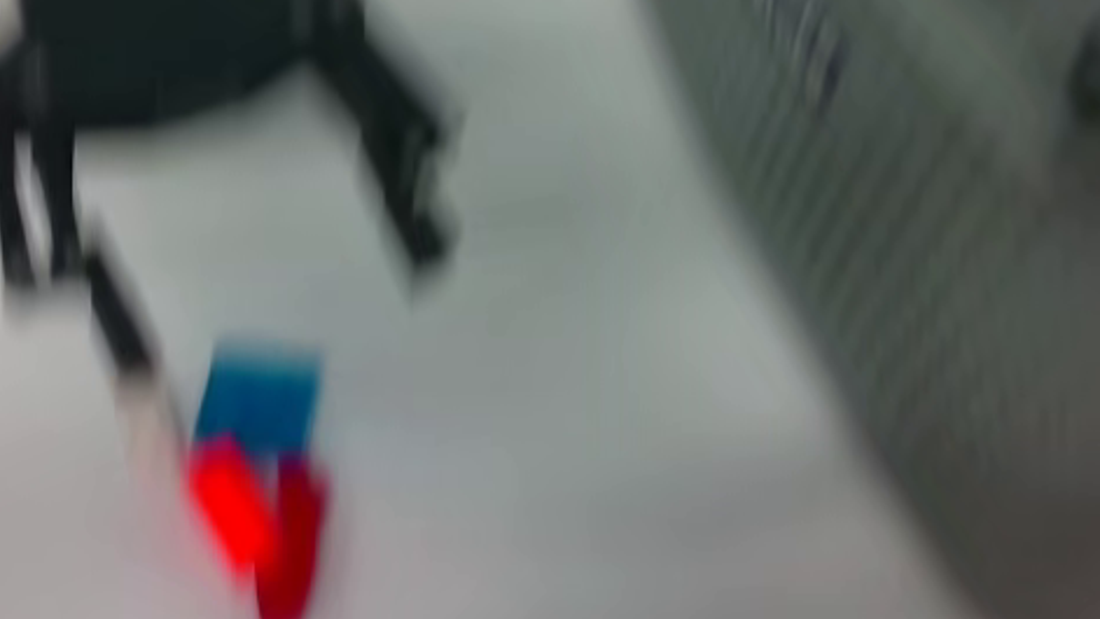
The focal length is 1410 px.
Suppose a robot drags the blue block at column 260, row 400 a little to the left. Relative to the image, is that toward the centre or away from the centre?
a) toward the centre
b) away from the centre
b
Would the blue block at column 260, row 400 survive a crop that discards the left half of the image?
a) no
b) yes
a
